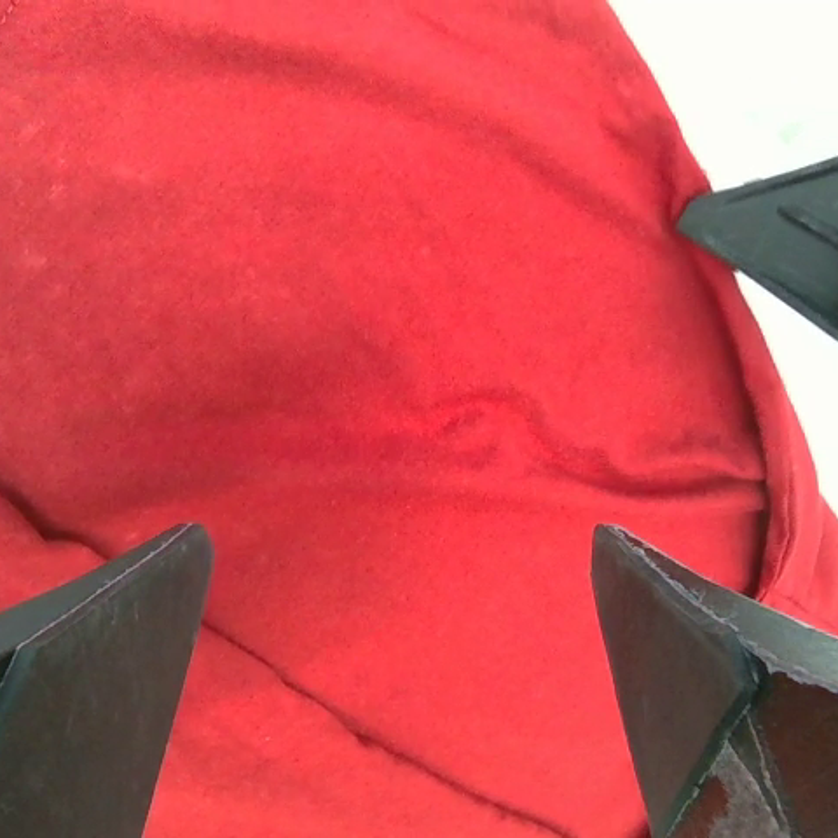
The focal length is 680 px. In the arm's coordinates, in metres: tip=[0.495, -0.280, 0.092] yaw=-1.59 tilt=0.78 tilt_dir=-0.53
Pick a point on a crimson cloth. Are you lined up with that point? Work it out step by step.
Crimson cloth: pixel (325, 280)
Going straight down, the gripper lands at: (305, 464)
Offset right in the image ≈ 0.007 m
Offset up in the image ≈ 0.056 m
Image right, in the arm's axes = (cos(yaw), sin(yaw)) = (cos(-1.59), sin(-1.59)) = (-0.019, -1.000)
Image up, in the arm's axes = (-sin(yaw), cos(yaw)) = (1.000, -0.019)
Move = offset right × image right + offset up × image up = 0.007 × (-0.019, -1.000) + 0.056 × (1.000, -0.019) = (0.056, -0.008) m
Target = tip + move = (0.495, -0.280) + (0.056, -0.008) = (0.551, -0.288) m
Distance to move = √(0.056² + (-0.008)²) = 0.057 m
Lined up (within 0.02 m)? 0.057 ≥ 0.02, so no
